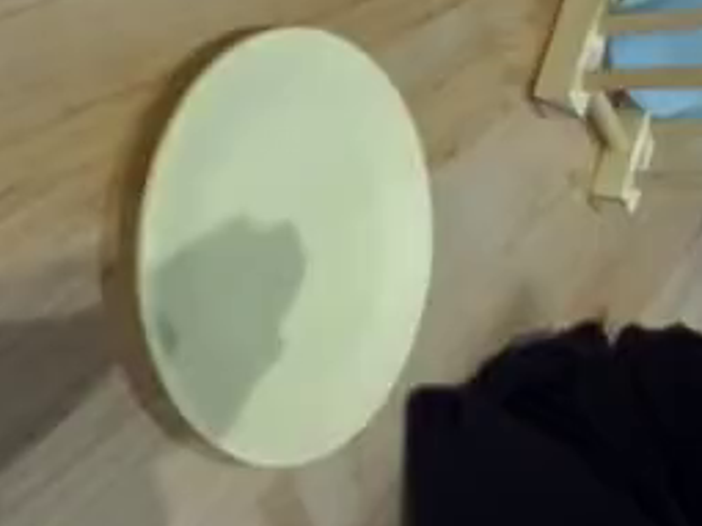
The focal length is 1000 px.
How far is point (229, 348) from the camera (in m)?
0.246
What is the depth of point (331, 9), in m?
0.277
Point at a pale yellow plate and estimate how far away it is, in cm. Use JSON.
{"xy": [287, 240], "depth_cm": 26.2}
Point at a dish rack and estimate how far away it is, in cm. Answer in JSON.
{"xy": [615, 20], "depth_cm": 37.5}
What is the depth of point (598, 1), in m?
0.379
